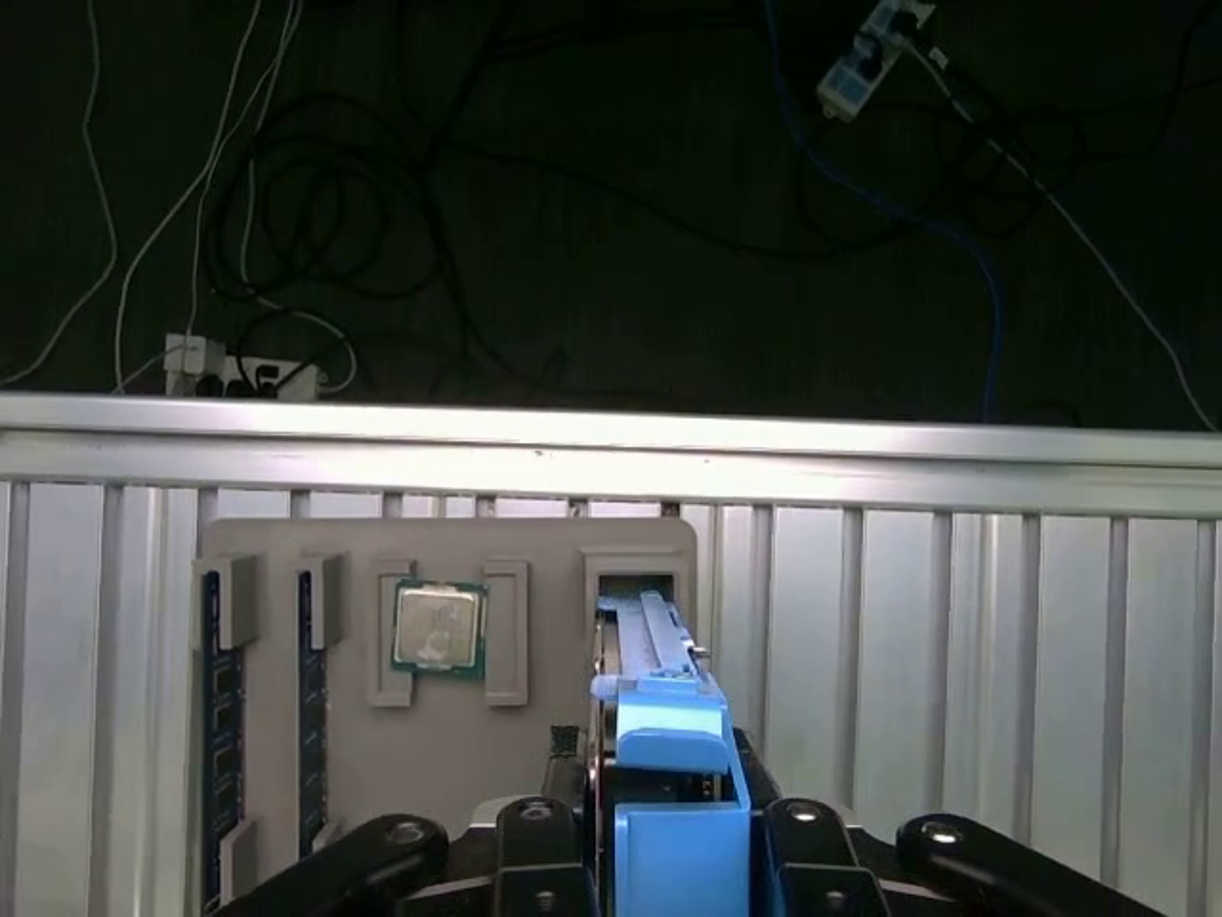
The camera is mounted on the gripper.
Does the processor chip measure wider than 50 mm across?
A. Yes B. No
B

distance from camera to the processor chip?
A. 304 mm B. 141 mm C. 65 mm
A

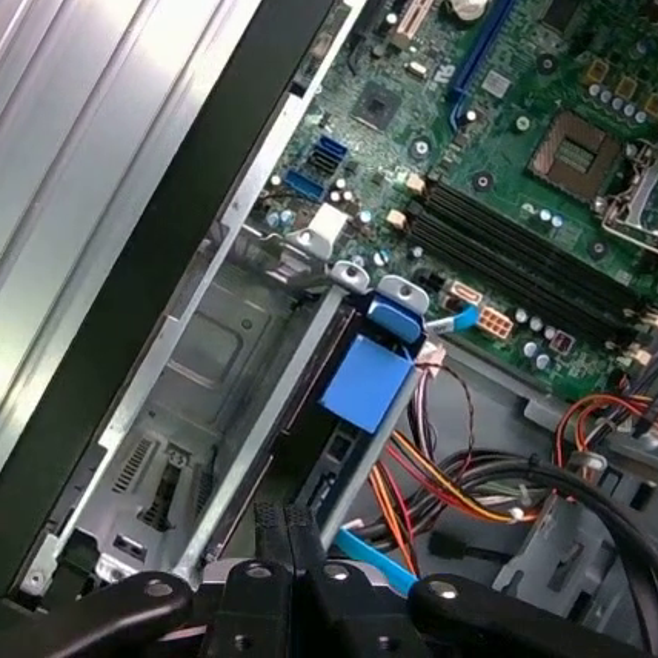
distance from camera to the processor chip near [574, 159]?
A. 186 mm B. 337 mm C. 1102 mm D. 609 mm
B

